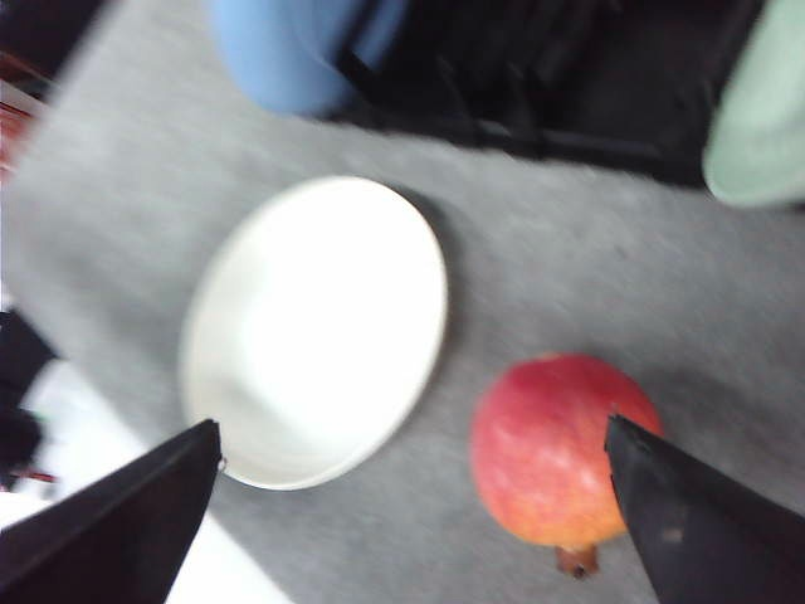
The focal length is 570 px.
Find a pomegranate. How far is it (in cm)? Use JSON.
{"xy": [541, 464], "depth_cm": 20.9}
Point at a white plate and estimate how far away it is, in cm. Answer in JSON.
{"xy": [311, 340], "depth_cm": 37.6}
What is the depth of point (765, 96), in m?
0.262
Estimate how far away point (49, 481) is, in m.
0.468
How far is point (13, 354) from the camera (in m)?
0.559
